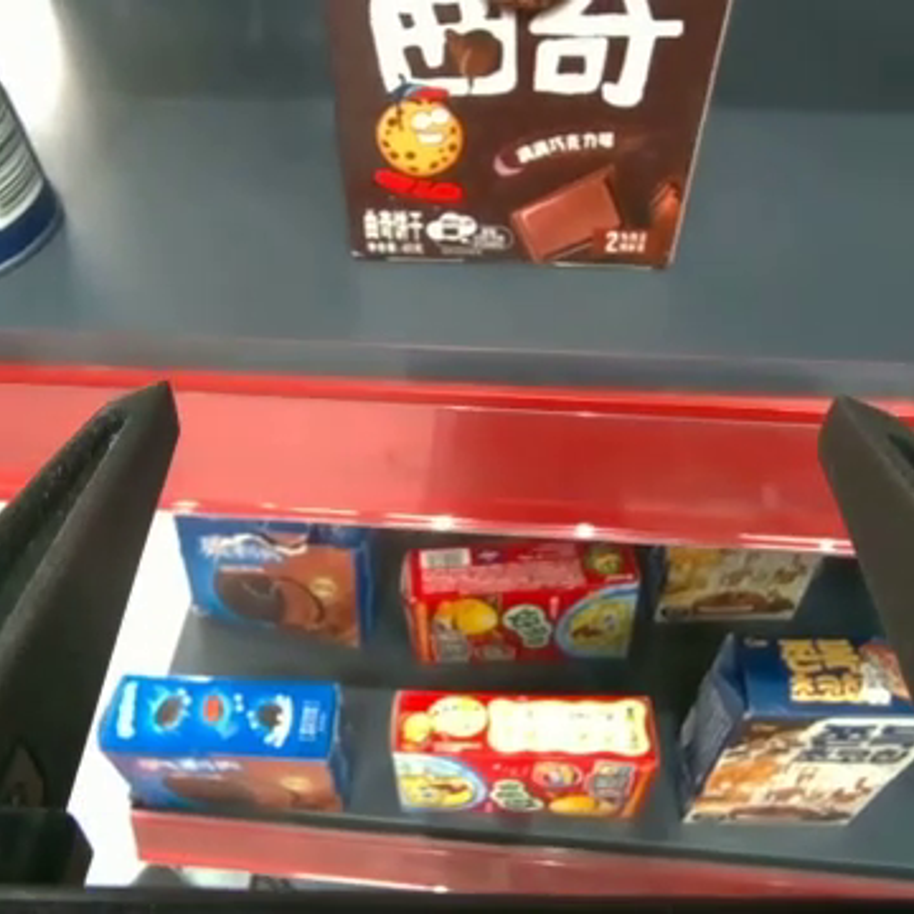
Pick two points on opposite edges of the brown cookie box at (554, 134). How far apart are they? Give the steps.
Physical size ≈ 8.9 cm
Edge pixels: (338, 134), (699, 134)
Apparent size = 699 − 338 = 361 px
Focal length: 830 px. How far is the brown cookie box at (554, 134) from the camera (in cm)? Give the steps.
Distance = focal length × physical size ÷ apparent size = 830 × 8.9 ÷ 361 = 20.5 cm
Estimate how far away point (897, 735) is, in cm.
41.2
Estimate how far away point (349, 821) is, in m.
0.505
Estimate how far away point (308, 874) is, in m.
0.532
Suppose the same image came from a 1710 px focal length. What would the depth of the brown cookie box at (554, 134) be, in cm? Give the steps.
Distance = focal length × physical size ÷ apparent size = 1710 × 8.9 ÷ 361 = 42.2 cm
